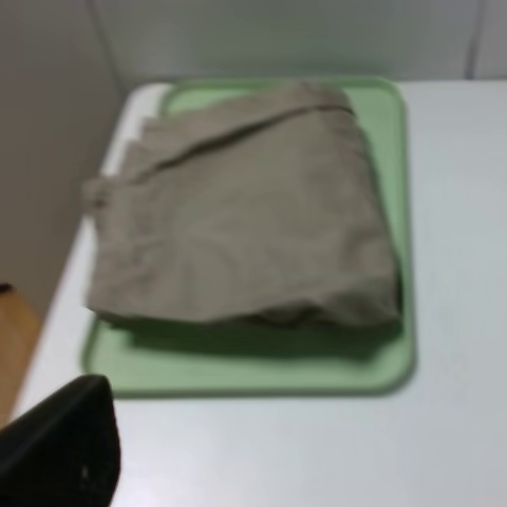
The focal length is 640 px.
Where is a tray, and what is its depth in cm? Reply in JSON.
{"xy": [391, 364], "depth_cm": 50.2}
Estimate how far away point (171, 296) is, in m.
0.50
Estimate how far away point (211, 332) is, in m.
0.53
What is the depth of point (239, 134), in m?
0.61
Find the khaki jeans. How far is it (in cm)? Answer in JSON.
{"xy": [238, 211], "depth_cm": 56.0}
